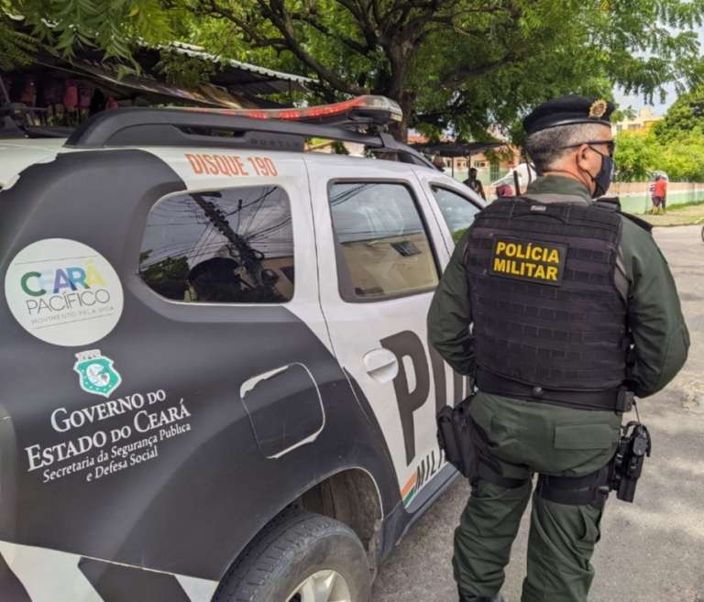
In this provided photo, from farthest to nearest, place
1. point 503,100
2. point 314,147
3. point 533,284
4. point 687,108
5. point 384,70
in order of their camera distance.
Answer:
point 687,108
point 503,100
point 384,70
point 314,147
point 533,284

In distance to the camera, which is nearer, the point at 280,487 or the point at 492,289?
the point at 280,487

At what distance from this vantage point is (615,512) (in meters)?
3.14

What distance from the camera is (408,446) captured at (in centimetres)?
225

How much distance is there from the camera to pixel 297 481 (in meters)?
1.61

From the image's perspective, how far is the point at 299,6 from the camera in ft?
30.9

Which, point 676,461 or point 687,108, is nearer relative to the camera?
point 676,461

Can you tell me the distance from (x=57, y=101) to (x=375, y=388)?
5175 mm

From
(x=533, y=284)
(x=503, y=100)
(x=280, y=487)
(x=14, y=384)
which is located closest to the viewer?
(x=14, y=384)

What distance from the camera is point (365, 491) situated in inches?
80.3

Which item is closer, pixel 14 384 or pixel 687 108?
pixel 14 384

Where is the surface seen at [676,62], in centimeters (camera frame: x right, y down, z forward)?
(575, -421, 1064)

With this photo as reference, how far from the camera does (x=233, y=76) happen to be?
26.2ft

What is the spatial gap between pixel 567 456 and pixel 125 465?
4.25 ft

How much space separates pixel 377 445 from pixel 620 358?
814 mm

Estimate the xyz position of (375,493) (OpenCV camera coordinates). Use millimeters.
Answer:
(80, 655, 2049)

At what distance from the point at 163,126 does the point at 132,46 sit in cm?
134

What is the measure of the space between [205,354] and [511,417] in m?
1.01

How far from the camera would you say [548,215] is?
71.9 inches

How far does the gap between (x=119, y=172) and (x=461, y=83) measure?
9907mm

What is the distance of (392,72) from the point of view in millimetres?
8969

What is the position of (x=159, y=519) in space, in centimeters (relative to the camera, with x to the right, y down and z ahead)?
(-41, 47, 128)

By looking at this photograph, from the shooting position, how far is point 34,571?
1.11 meters
